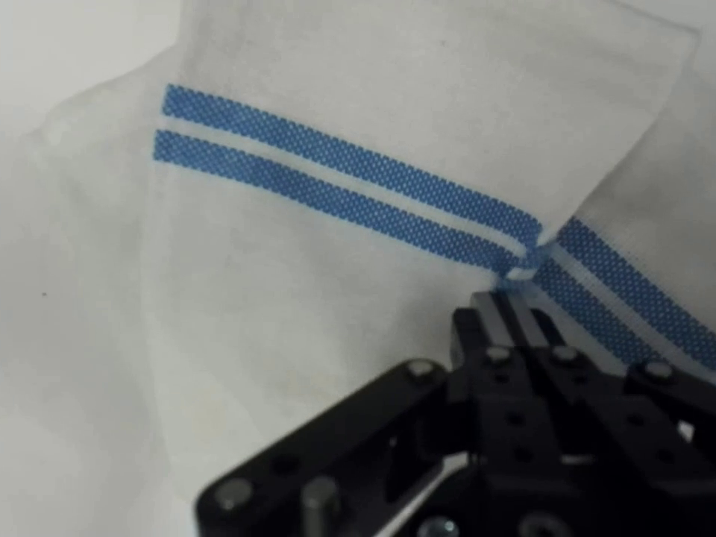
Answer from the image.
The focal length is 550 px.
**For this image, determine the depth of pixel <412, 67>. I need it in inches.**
7.1

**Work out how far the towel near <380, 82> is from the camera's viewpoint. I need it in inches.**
7.2

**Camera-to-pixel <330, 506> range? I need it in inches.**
3.4

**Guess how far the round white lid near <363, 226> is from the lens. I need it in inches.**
Can't see any round white lid

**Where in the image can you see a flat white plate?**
Flat white plate not found

